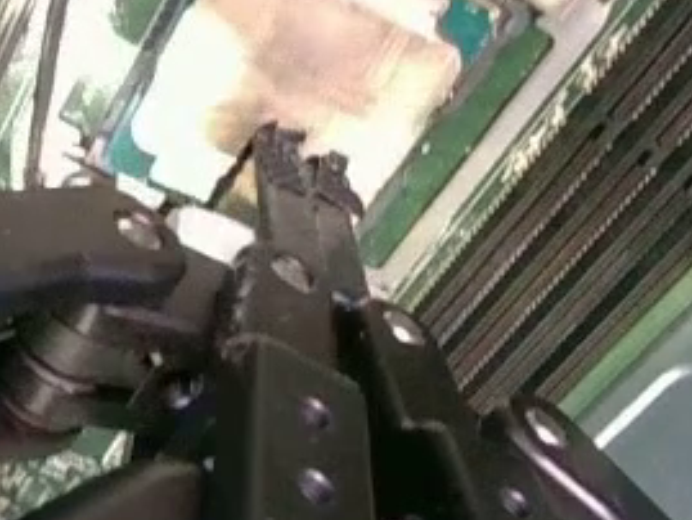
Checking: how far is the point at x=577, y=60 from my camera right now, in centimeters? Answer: 17.2 cm.
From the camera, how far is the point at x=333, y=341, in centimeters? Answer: 11.7 cm.
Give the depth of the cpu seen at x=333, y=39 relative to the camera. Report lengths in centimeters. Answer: 15.8 cm.
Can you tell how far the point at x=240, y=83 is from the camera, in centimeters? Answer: 16.2 cm.
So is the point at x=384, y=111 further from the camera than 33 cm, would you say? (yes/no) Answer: No.
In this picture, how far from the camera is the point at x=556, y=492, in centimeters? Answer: 11.3 cm.
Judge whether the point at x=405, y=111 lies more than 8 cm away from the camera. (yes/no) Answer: Yes.
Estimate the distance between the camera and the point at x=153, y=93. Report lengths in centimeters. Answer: 16.4 cm.
